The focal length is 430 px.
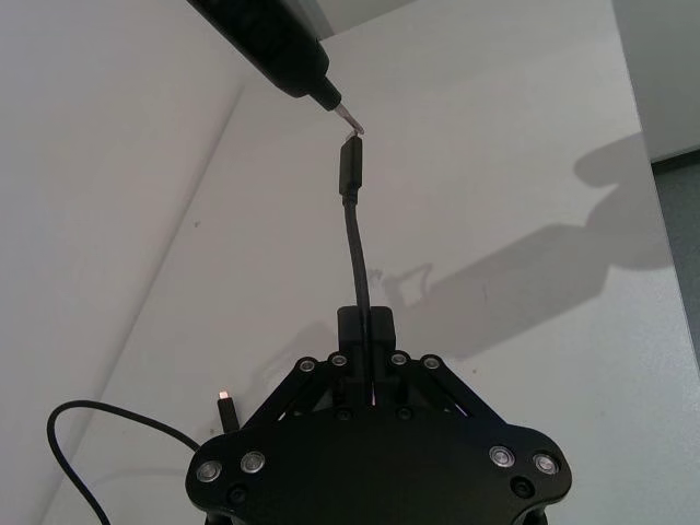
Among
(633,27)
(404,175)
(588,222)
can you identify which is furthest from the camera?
(633,27)

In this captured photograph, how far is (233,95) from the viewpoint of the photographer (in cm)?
77.3

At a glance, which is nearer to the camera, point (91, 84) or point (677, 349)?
point (677, 349)

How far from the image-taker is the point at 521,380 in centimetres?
26.0

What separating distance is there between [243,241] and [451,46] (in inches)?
15.68

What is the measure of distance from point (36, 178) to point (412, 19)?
0.60 m

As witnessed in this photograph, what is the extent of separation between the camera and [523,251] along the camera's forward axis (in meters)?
0.32

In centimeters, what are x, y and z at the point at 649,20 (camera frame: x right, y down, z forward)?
(62.5, -49.6, 89.8)

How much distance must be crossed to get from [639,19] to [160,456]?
115.0 centimetres

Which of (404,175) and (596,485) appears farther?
(404,175)

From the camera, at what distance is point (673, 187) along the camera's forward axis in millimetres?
1136

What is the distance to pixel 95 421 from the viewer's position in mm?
382

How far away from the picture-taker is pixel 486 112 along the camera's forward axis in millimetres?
460

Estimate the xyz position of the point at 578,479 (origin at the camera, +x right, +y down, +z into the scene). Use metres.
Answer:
(0.115, 0.114, 0.217)

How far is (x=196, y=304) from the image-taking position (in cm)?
42.7

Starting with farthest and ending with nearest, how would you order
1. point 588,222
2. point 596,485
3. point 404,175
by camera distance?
point 404,175, point 588,222, point 596,485

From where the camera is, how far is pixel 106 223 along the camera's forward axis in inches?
20.72

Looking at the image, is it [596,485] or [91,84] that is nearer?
[596,485]

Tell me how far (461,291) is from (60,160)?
455 mm

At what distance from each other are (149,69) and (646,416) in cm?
67.3

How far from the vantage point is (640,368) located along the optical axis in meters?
0.24

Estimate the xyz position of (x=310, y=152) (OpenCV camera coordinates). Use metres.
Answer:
(-0.052, -0.128, 0.536)

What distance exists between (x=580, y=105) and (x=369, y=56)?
359 millimetres
